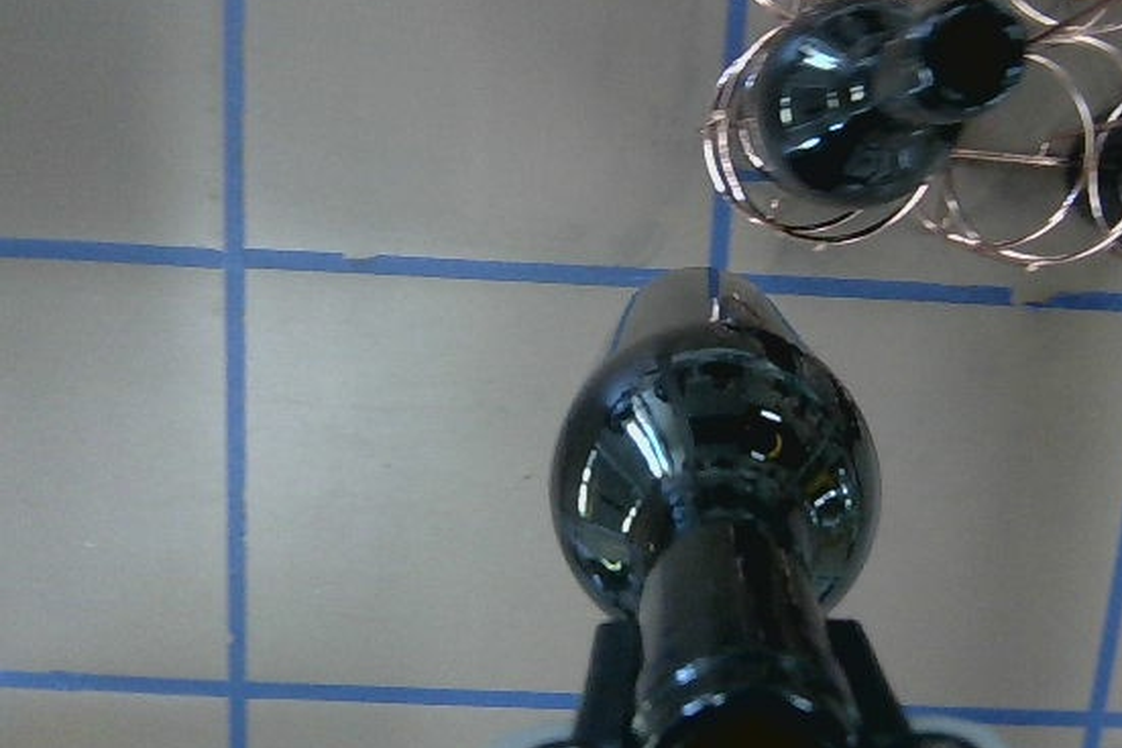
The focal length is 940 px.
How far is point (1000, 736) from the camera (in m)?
0.535
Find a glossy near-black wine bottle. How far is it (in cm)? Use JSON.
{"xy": [862, 96], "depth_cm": 27.8}
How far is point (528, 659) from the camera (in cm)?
51.9
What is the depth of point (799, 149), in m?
0.310
